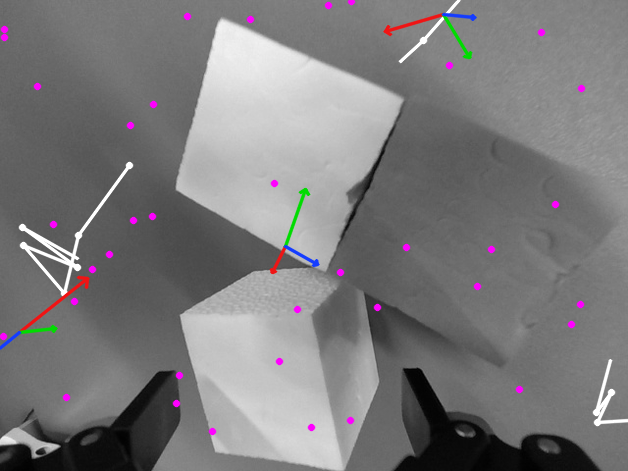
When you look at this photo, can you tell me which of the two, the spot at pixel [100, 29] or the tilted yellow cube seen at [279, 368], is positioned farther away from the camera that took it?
The spot at pixel [100, 29]

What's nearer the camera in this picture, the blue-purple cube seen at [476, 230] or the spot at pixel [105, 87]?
The blue-purple cube seen at [476, 230]

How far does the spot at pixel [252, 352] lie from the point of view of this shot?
13.6 centimeters

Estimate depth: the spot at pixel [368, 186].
10.9 centimeters

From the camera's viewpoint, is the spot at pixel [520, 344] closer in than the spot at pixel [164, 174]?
Yep

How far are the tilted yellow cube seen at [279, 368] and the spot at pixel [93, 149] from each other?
17.7 centimeters

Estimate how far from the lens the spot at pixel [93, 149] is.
22.1 centimeters

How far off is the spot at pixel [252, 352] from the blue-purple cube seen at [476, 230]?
8.6 centimeters

